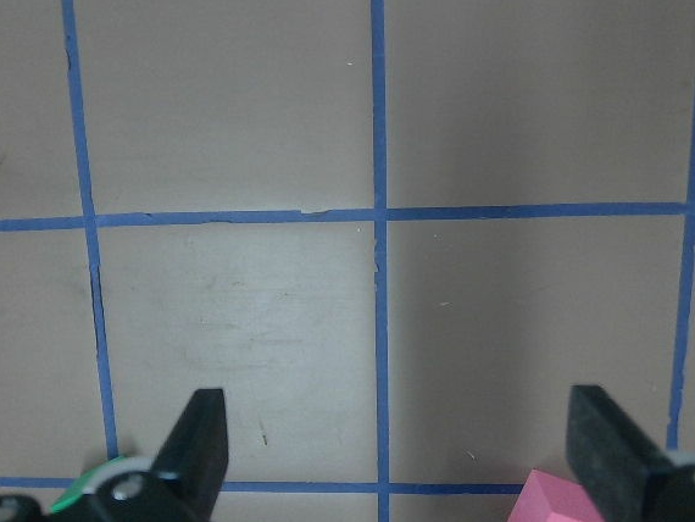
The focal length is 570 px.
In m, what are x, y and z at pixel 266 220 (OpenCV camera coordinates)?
(-0.065, -0.033, 0.457)

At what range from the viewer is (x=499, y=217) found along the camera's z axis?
44.3cm

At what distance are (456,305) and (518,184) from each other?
10.6 centimetres

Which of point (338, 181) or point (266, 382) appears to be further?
point (266, 382)

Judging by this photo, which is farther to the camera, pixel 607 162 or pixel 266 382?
pixel 266 382

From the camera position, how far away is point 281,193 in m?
0.452

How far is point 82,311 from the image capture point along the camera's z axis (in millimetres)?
482

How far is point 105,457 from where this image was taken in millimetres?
505

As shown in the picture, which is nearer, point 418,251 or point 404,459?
point 418,251

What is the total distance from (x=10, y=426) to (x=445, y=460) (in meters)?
0.383

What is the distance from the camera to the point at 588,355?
18.01 inches

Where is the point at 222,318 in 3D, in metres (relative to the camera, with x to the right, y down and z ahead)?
(-0.103, 0.048, 0.474)

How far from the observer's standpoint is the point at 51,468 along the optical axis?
1.677 ft

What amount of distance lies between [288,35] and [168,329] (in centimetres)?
25.5

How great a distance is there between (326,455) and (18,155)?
0.353 m

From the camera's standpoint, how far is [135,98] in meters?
0.447

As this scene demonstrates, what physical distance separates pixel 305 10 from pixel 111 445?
39.8 centimetres

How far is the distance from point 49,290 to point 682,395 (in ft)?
1.733

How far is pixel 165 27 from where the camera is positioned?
43.6 centimetres

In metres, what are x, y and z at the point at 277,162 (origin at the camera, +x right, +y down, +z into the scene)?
(-0.055, -0.077, 0.448)

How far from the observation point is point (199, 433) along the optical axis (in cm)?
12.2
